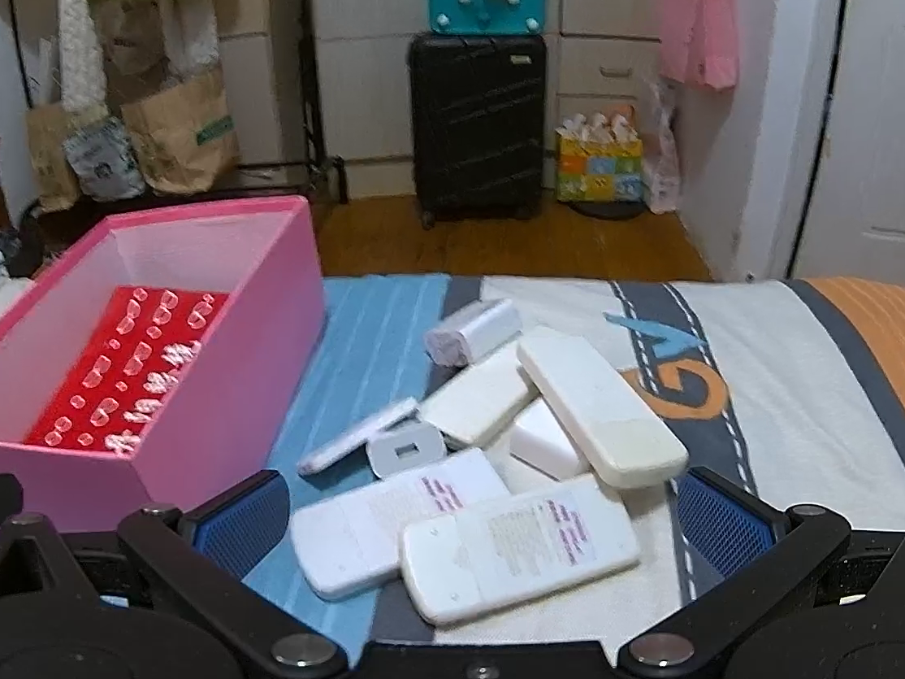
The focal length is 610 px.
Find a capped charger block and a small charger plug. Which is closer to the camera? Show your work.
Capped charger block: at (470, 332), depth ≈ 42.3 cm
Small charger plug: at (407, 450), depth ≈ 33.4 cm
Depths: 33.4 < 42.3
Answer: small charger plug
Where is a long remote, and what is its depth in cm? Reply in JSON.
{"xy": [600, 413], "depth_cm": 33.3}
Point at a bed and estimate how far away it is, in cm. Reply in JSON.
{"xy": [799, 344], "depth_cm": 45.3}
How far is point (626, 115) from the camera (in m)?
1.684
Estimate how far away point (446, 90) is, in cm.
145.1
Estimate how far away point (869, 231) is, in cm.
118.8
